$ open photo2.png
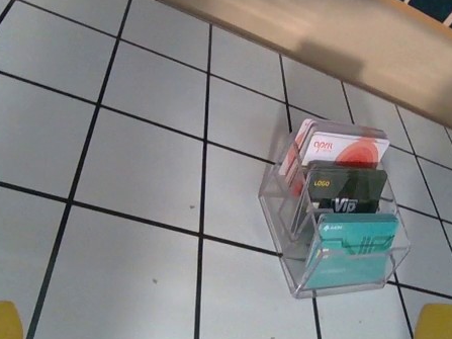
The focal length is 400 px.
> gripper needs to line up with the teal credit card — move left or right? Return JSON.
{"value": "right"}
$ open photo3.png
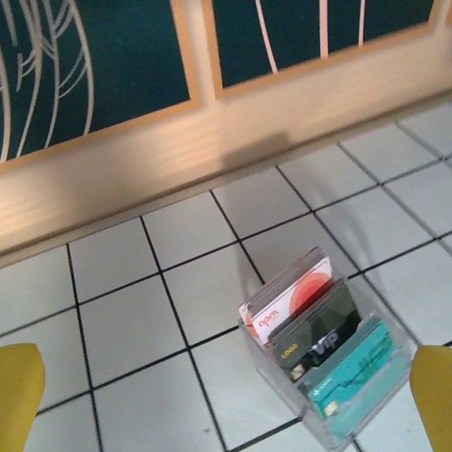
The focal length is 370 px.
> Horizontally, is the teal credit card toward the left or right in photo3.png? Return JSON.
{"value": "right"}
